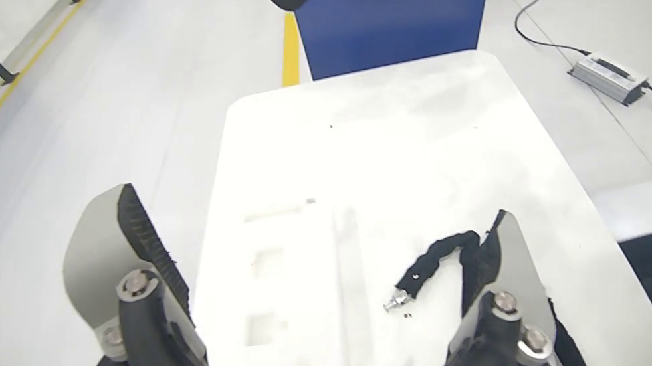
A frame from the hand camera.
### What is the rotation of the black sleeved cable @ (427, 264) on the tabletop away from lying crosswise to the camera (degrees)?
34 degrees

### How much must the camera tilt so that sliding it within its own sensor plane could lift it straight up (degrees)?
51 degrees

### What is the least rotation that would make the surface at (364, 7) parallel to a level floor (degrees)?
90 degrees

